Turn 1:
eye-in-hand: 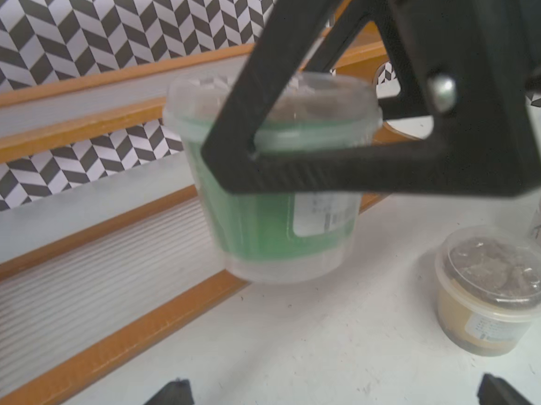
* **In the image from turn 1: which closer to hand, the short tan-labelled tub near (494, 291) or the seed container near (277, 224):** the seed container
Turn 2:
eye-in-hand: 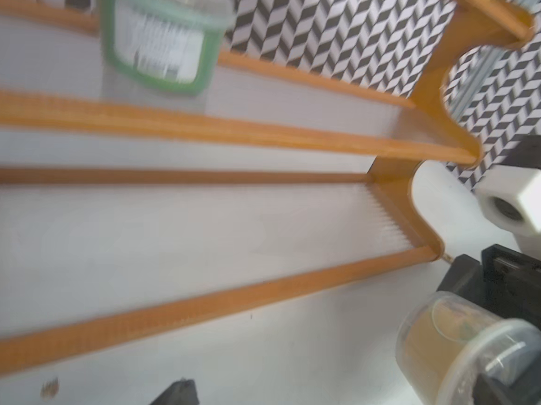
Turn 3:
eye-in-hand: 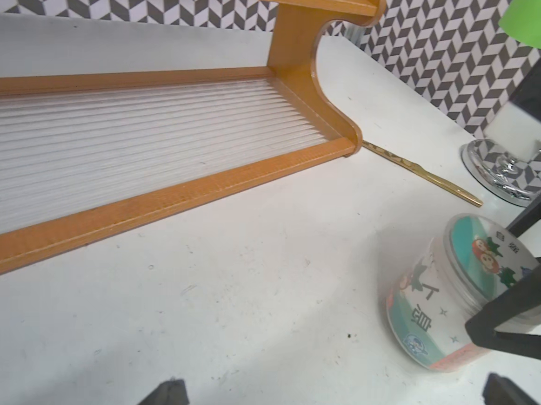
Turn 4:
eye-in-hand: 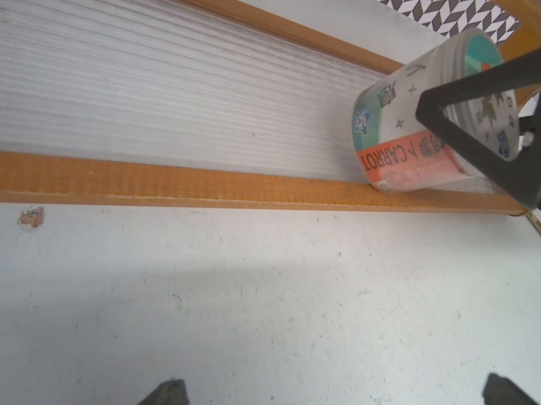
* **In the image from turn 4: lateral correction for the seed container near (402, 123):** right
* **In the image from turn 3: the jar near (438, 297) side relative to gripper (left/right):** right
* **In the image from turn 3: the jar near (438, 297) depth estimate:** 20.8 centimeters
